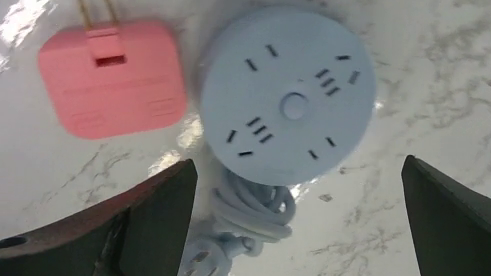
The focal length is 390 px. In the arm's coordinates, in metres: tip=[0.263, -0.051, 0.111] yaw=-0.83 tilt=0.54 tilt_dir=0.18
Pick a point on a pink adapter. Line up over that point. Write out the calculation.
Pink adapter: pixel (112, 75)
Going straight down, the gripper lands at: (259, 106)
Error right in the picture ≈ -0.072 m
Error up in the picture ≈ 0.019 m
Picture right, in the arm's axes = (cos(yaw), sin(yaw)) = (cos(-0.83), sin(-0.83)) = (0.675, -0.738)
Picture up, in the arm's axes = (-sin(yaw), cos(yaw)) = (0.738, 0.675)
Move = error right × picture right + error up × picture up = -0.072 × (0.675, -0.738) + 0.019 × (0.738, 0.675) = (-0.035, 0.066) m
Goal = tip + move = (0.263, -0.051) + (-0.035, 0.066) = (0.228, 0.015) m
Length of the move = √((-0.035)² + 0.066²) = 0.075 m
Lined up before moving (within 0.02 m)? 0.075 ≥ 0.02, so no
